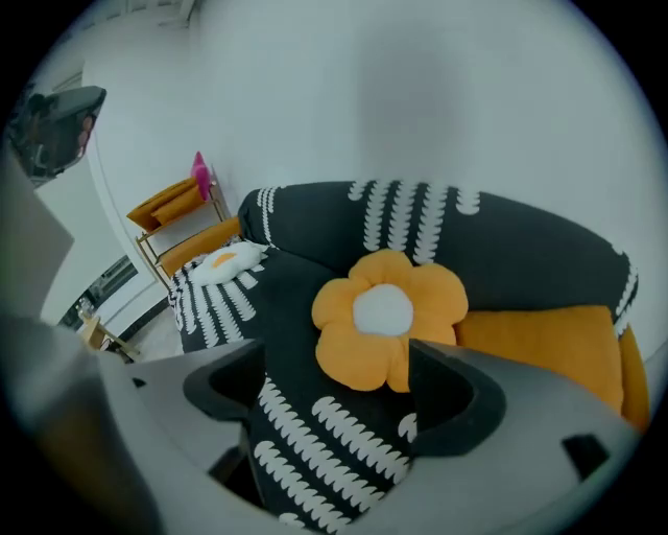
Out of the white fried-egg pillow at <224, 259> and the orange flower pillow at <385, 312>, which one is the farther away?
A. the white fried-egg pillow B. the orange flower pillow
Answer:
A
Please give distance of the orange flower pillow at <385, 312> from the white fried-egg pillow at <224, 259>.
A. 1.117 m B. 0.641 m C. 1.948 m D. 3.398 m
Answer:
B
Distance from the spot at pixel <319, 331> to the spot at pixel <461, 278>?
A. 0.196 m B. 0.329 m
Answer:
B
Between the spot at pixel <448, 257> and the spot at pixel <319, 331>, how much farther out is the latter?
A. 0.045 m B. 0.065 m C. 0.093 m
Answer:
B
does the spot at pixel <376, 147> sit further than 0.6 m away from the lens
A. Yes B. No
Answer:
B
